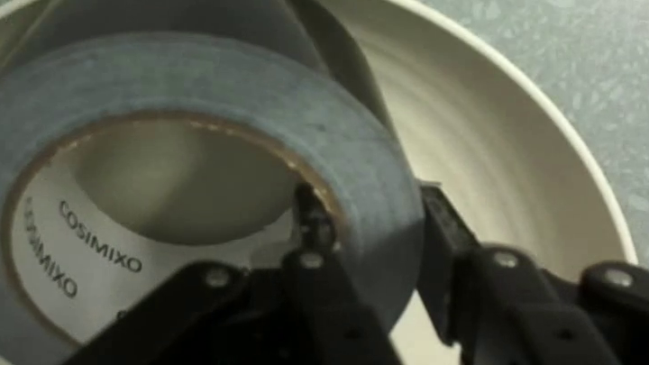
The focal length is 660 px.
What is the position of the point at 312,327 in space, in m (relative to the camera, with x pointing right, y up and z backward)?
(-0.002, -0.022, -0.101)

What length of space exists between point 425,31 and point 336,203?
67mm

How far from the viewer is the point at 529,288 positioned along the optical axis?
4.84 inches

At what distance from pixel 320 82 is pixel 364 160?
21mm

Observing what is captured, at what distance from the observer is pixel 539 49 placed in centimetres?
21.9

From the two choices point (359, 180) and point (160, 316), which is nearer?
point (160, 316)

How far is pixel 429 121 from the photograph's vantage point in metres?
0.218

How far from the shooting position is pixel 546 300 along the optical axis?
11.7cm

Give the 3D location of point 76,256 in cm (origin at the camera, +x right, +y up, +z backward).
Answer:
(-7.6, -2.3, -19.7)

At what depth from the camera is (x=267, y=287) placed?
0.127 m

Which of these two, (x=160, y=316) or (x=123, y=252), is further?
(x=123, y=252)

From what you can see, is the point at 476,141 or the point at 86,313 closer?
the point at 86,313

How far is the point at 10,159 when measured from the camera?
139 millimetres

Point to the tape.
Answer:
[170,66]

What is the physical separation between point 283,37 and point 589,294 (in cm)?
7.7

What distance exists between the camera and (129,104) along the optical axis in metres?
0.134

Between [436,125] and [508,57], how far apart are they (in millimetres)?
32

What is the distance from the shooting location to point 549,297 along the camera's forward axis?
0.118 metres
